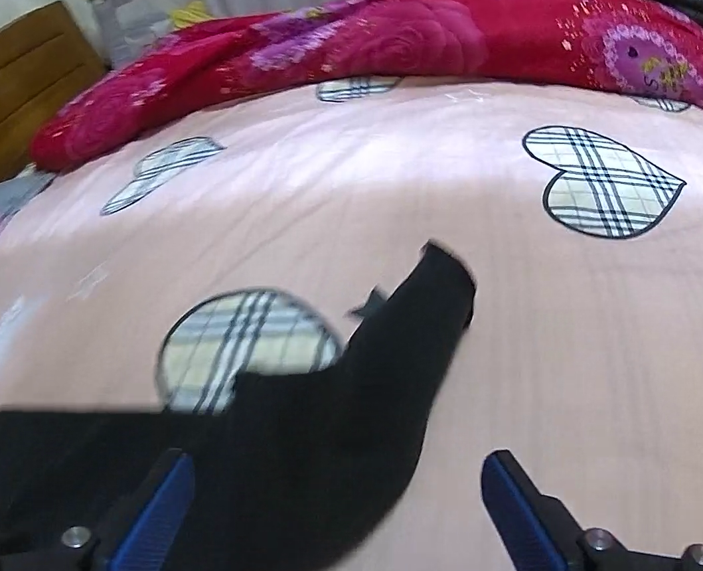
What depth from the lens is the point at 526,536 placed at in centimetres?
7.4

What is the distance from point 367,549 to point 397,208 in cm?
28.9

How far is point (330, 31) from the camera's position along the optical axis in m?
0.628

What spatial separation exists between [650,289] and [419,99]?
0.424 meters

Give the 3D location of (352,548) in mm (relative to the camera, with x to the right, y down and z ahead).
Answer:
(2, 135, 181)

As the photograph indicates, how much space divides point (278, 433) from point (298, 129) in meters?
0.455

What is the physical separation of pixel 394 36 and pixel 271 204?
398mm

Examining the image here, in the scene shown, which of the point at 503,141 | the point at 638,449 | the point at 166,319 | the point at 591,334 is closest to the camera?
the point at 638,449

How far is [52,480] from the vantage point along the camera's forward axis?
0.227 m

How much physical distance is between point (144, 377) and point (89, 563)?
0.274 metres

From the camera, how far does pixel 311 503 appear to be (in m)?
0.177

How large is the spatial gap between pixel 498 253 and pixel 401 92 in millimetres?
385

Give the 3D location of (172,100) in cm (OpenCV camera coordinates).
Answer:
(-35.3, -38.9, 71.8)

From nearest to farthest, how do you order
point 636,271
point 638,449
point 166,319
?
point 638,449 < point 636,271 < point 166,319

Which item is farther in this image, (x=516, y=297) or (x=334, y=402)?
(x=516, y=297)

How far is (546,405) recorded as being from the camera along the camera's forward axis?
0.218 m

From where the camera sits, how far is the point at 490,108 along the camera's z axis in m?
0.502

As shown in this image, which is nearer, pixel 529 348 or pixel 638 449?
pixel 638 449

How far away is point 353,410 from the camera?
211mm

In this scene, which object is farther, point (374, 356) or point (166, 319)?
point (166, 319)

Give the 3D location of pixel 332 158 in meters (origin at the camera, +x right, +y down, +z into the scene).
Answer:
(-0.021, -0.151, 0.468)

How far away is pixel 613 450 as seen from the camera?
186 millimetres

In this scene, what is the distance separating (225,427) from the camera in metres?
0.237
